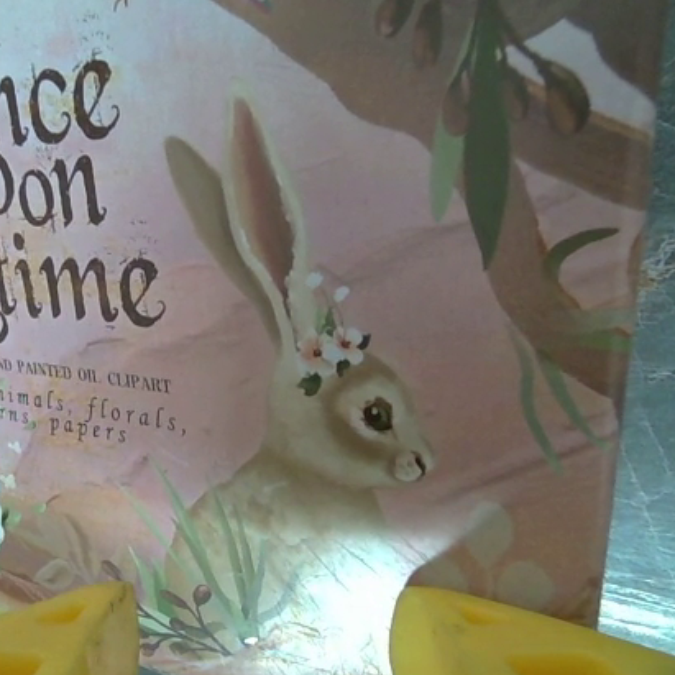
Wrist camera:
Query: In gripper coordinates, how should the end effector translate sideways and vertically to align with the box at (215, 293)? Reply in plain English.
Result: The gripper should go 0.8 cm left and 4.3 cm up.
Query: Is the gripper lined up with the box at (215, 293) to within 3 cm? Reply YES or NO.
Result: NO
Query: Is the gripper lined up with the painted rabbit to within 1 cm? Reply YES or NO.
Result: NO
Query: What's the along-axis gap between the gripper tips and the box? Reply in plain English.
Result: About 1.5 cm along the axis.
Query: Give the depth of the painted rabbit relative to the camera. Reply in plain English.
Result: I'd say 8.5 cm.
